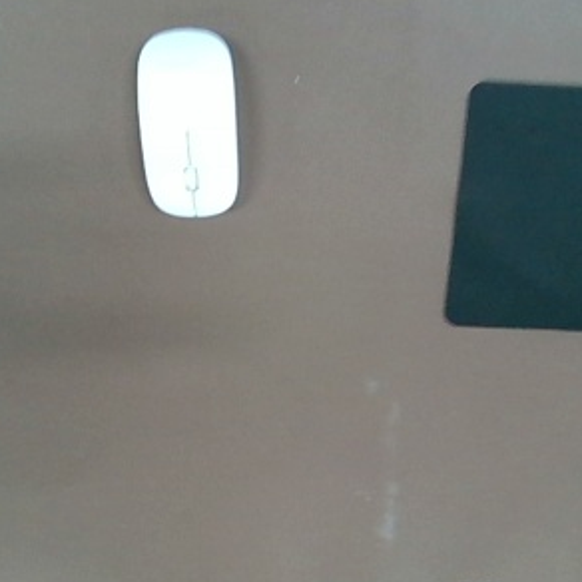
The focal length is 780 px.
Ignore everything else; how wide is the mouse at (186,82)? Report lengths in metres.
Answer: 0.059 metres or so.
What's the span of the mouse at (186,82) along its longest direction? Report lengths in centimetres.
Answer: It's 11.4 centimetres long.
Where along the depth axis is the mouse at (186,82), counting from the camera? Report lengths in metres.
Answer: The camera is 0.463 metres from the mouse at (186,82).
